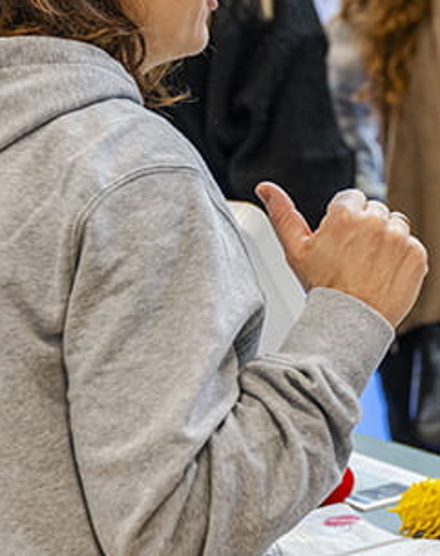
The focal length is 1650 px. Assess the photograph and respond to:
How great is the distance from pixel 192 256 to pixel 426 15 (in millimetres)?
1616

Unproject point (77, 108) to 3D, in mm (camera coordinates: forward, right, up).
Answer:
(1167, -101, 120)

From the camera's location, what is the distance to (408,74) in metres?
2.65

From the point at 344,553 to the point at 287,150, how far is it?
0.86 m

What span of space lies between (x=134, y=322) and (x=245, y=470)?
13 centimetres

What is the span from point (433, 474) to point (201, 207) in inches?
31.8

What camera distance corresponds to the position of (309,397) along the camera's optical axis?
1176 millimetres

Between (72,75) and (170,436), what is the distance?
10.8 inches

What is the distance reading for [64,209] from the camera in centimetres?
111

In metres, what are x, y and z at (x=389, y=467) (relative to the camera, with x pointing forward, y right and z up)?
(1.88, 0.19, -0.22)

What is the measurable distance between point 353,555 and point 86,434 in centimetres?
55

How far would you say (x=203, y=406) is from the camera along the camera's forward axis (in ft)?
3.63

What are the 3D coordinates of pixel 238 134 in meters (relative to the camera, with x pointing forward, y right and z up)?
(2.32, 0.03, 0.20)

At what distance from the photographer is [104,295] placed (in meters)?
1.10

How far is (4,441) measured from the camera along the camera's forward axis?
115 cm

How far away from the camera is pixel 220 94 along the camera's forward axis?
7.46 feet

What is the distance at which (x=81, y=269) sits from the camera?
3.61 feet

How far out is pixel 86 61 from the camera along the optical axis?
1191mm

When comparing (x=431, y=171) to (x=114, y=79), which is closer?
(x=114, y=79)

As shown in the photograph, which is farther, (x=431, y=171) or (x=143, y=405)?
(x=431, y=171)
